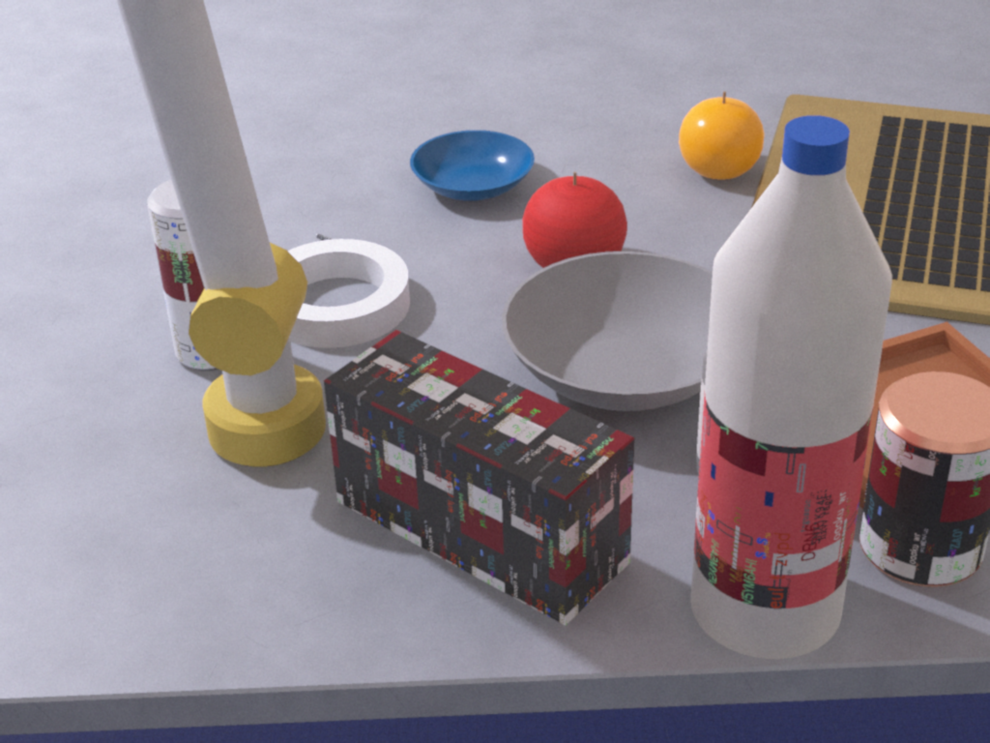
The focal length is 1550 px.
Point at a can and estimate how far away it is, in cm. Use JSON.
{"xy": [929, 480], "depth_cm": 86.7}
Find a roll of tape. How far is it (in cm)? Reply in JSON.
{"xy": [358, 314], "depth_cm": 112.2}
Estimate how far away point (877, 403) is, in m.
1.056
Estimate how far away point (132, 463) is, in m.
1.030
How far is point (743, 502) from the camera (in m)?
0.816
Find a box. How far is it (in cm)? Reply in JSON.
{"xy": [482, 473], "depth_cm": 87.8}
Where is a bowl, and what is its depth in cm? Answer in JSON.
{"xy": [472, 163], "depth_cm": 133.6}
